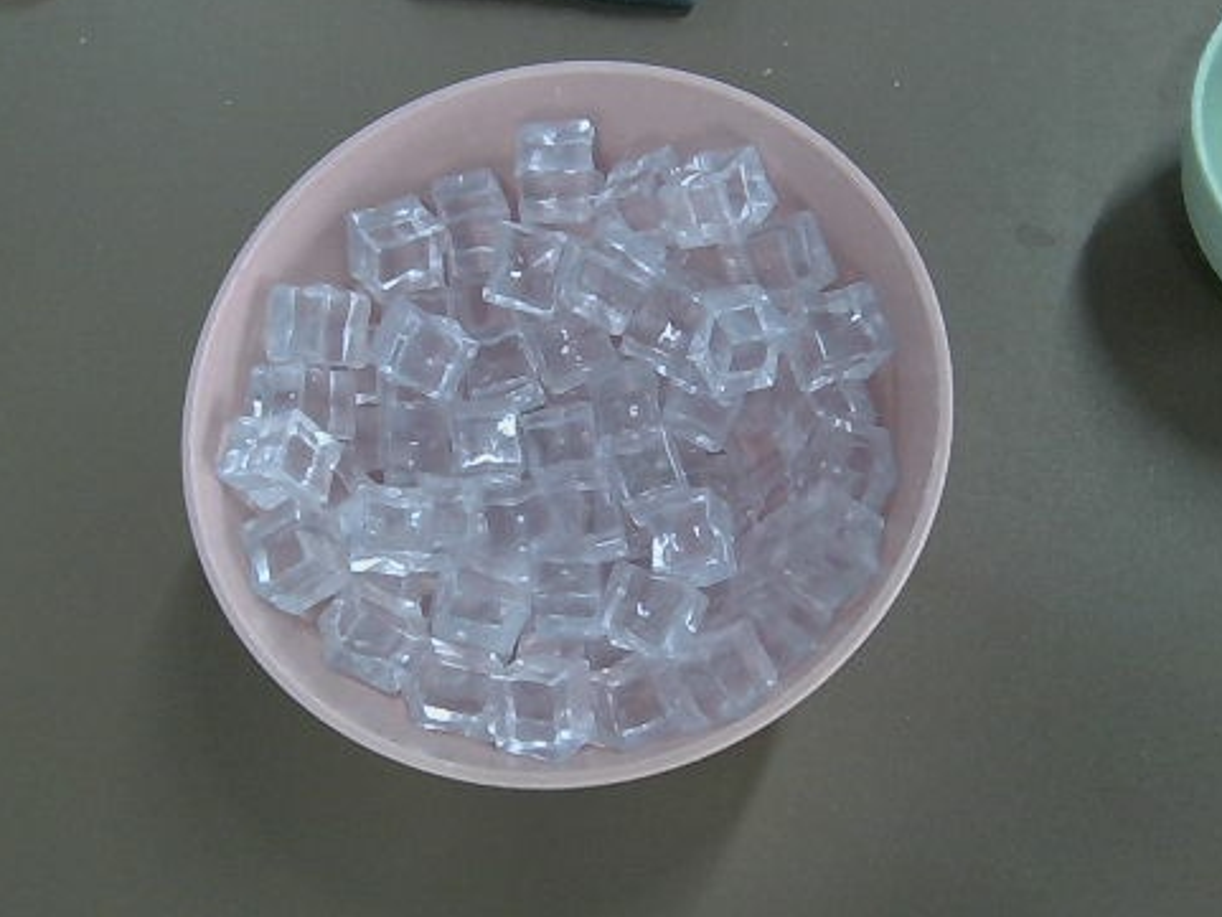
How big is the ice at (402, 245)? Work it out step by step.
Physical size ≈ 3.0 cm
Edge pixels: (349, 258), (446, 235)
Apparent size = sqrt((446 - 349)^2 + (258 - 235)^2) = 100 px
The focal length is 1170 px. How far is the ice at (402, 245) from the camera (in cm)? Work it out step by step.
Distance from the camera = focal length * physical size / apparent size = 1170 * 3.0 / 100 = 35.1 cm
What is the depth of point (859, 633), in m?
0.274
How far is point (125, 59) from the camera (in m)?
0.472
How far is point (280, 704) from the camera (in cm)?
38.8
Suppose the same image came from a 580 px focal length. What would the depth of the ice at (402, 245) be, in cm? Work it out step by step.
Distance from the camera = focal length * physical size / apparent size = 580 * 3.0 / 100 = 17.4 cm
